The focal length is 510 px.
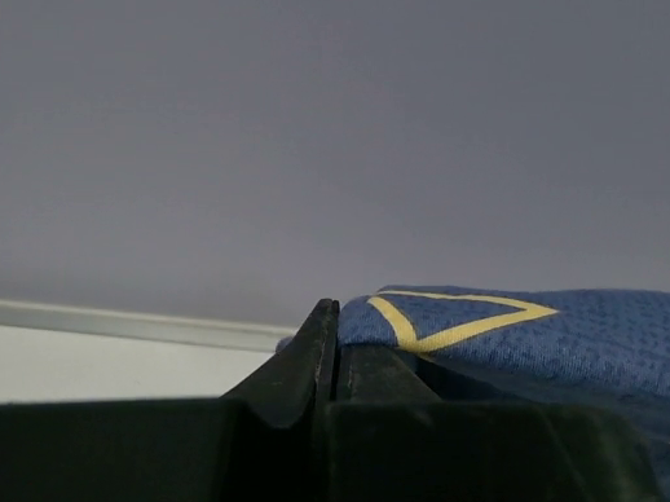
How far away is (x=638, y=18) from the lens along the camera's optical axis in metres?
0.29

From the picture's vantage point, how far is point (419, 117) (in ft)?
1.18

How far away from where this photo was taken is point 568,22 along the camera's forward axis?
0.30 metres

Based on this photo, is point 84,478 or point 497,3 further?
point 497,3

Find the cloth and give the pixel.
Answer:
(571, 331)

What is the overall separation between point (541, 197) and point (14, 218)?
467mm

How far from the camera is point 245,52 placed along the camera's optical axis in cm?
33.6

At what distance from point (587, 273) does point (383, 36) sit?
0.31 metres

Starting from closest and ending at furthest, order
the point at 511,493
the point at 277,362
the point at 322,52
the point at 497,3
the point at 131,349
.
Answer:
the point at 511,493 < the point at 277,362 < the point at 497,3 < the point at 322,52 < the point at 131,349

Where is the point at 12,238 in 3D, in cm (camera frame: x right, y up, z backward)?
(-30.8, 1.2, -50.0)

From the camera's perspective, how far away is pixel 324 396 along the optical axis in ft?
0.27

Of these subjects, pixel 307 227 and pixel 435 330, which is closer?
pixel 435 330

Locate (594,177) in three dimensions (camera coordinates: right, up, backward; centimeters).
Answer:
(20.5, 5.8, -38.7)

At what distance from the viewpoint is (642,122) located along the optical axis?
0.35 metres

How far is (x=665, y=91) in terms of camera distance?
327 millimetres

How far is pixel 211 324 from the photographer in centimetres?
57.8

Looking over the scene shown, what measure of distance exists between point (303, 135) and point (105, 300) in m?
0.32

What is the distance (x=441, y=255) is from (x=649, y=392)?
373mm
